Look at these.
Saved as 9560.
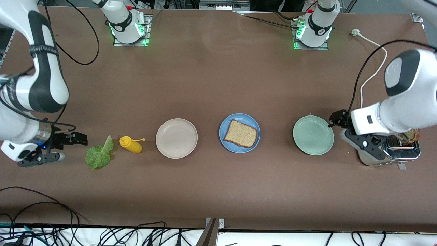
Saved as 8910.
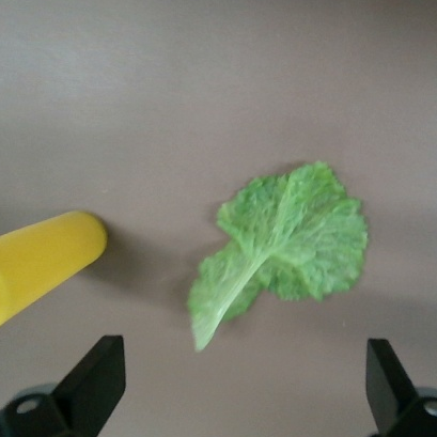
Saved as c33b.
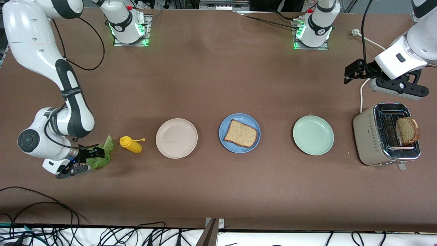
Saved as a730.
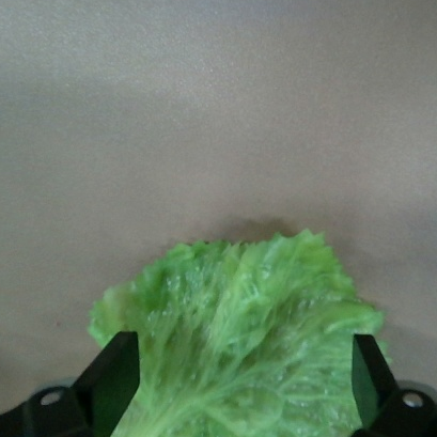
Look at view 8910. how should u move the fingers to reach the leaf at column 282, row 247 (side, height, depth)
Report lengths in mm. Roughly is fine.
right 18mm, then up 0mm, then forward 168mm

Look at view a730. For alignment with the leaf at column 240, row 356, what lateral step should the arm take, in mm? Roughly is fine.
left 3mm

